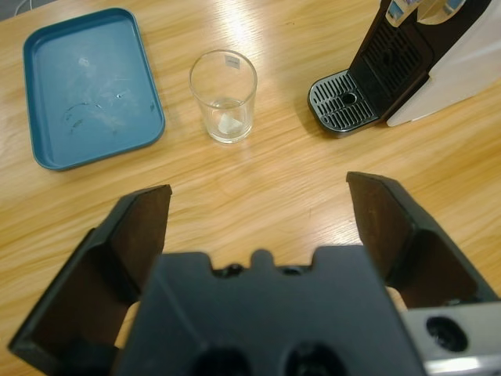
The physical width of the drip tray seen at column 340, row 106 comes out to 72 millimetres.
